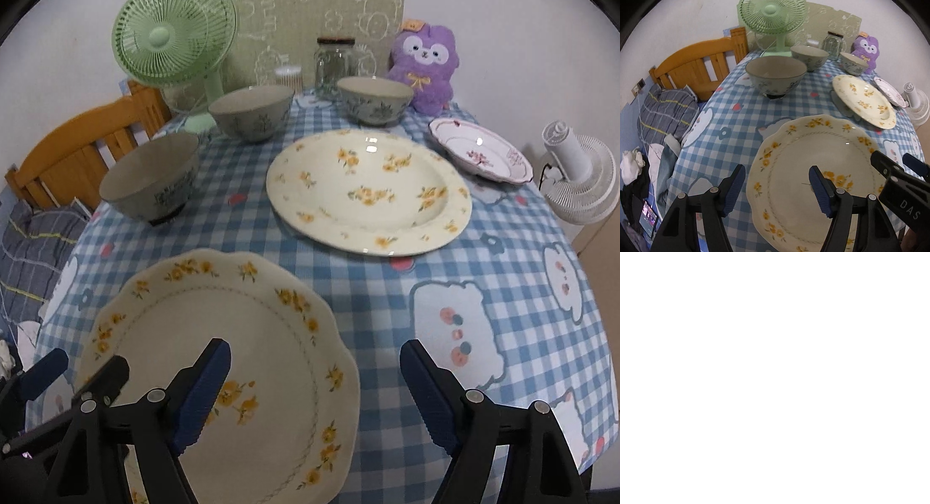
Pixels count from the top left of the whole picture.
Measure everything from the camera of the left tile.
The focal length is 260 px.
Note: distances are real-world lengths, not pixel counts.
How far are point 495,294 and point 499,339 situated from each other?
0.044 m

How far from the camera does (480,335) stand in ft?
0.552

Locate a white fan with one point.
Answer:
(577, 174)

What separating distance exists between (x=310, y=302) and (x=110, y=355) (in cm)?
17.1

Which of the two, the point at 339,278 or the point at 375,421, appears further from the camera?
the point at 339,278

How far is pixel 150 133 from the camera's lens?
52.8cm

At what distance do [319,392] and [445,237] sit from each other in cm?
15.0

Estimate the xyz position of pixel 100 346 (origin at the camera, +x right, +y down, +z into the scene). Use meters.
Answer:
(-0.171, 0.072, 0.148)

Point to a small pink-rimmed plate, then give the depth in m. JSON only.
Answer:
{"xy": [480, 155], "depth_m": 0.326}

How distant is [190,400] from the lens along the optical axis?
0.219ft

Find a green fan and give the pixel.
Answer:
[177,43]

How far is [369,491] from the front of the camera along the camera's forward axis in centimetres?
10.8

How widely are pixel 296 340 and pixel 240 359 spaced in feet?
0.141

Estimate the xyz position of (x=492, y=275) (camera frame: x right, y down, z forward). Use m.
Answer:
(0.173, 0.018, 0.201)

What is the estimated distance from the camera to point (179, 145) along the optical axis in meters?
0.262

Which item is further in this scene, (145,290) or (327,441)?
(145,290)

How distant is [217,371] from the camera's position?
0.298 feet

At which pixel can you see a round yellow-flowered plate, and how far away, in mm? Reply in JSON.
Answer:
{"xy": [367, 191], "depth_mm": 267}

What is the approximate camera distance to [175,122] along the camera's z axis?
18.87 inches

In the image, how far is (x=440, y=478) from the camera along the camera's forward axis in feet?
0.345

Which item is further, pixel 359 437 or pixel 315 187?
pixel 315 187
